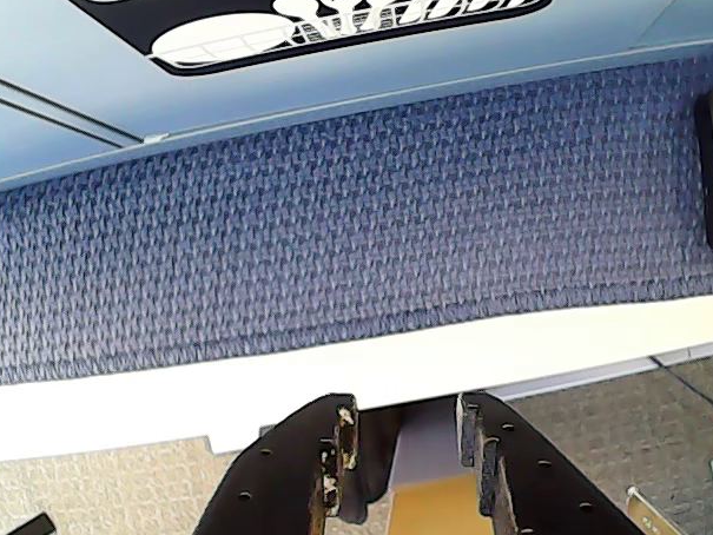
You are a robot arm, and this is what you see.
<question>Check whether the distance from the camera to the spot at pixel (451, 243) is below 760 mm.</question>
<answer>yes</answer>
<question>Is the spot at pixel (481, 184) at less than 160 mm from the camera?</question>
<answer>no</answer>
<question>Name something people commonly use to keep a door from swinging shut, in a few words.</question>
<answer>A rubber doorstop</answer>
<question>What distance separates the spot at pixel (451, 243) from the blue carpet at (363, 213)?</question>
<answer>approx. 38 mm</answer>
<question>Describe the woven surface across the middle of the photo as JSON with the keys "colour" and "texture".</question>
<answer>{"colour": "blue", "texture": "woven"}</answer>
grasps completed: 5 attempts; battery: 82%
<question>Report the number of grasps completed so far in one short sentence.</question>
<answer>5 grasp attempts have been completed so far.</answer>
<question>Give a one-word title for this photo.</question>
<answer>Gripper</answer>
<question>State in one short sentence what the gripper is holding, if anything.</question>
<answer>The gripper isn't holding anything.</answer>
